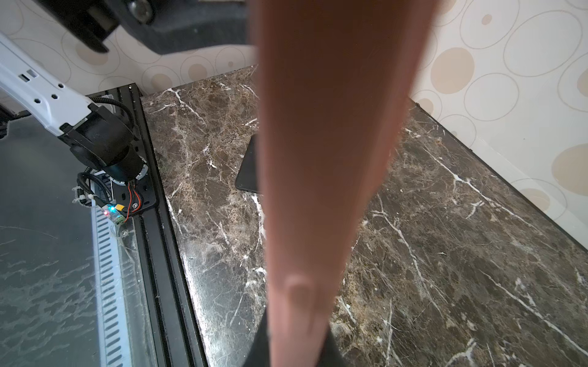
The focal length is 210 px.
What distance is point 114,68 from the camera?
0.56 meters

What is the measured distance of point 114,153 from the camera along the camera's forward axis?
354 millimetres

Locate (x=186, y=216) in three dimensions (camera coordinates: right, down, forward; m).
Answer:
(-0.215, 0.067, 0.410)

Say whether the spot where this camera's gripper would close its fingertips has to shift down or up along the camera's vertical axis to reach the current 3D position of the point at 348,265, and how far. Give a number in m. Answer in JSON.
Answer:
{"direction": "down", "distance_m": 0.094}

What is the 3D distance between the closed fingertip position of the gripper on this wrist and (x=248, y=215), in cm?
33.6

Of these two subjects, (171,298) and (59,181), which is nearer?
(171,298)

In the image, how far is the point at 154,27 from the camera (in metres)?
0.07

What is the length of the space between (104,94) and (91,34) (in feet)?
2.23

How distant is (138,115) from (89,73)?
0.17m

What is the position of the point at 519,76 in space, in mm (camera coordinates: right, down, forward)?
(484, -211, 441)

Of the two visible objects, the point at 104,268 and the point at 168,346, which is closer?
the point at 168,346

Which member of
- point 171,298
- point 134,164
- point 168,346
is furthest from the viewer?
point 134,164

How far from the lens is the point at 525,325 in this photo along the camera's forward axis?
344 millimetres

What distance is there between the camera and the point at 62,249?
365mm

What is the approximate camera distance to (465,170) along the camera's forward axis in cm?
50.2

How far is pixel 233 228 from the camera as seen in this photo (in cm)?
40.3

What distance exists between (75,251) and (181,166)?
225 mm

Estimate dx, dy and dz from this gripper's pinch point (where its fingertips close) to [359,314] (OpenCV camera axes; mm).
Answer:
(109, 156, 246)

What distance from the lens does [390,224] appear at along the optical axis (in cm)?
42.3

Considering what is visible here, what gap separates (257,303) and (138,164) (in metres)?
0.35

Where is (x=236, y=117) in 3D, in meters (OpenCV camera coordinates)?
(-0.155, -0.161, 0.553)

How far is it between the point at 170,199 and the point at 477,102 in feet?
2.50

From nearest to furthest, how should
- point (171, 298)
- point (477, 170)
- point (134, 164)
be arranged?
point (171, 298), point (134, 164), point (477, 170)

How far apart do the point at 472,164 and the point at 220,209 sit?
611mm

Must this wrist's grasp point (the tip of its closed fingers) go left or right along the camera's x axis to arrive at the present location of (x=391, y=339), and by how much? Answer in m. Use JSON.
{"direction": "right", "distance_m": 0.156}

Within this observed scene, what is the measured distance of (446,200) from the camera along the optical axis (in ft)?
1.50

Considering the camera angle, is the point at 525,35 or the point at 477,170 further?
the point at 477,170
